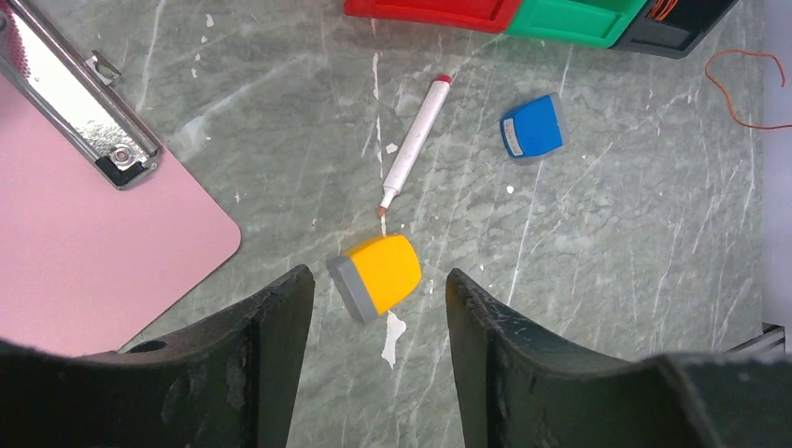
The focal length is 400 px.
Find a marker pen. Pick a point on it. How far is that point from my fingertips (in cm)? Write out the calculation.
Where the fingertips would meet: pixel (378, 273), depth ≈ 14.9 cm
Marker pen: pixel (438, 91), depth ≈ 28.1 cm
Forward = object depth - fingertip depth = 28.1 - 14.9 = 13.2 cm
Right of the fingertips ≈ 3.6 cm
Down from the fingertips ≈ -11.2 cm
Distance = √(forward² + right² + down²) = √(13.2² + 3.6² + (-11.2)²) = 17.7 cm
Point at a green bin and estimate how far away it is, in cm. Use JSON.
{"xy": [589, 22], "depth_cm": 31.0}
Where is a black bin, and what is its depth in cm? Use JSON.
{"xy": [669, 37], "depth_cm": 36.7}
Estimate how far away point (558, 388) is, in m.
0.05
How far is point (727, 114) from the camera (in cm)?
50.4
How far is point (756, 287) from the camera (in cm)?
55.9
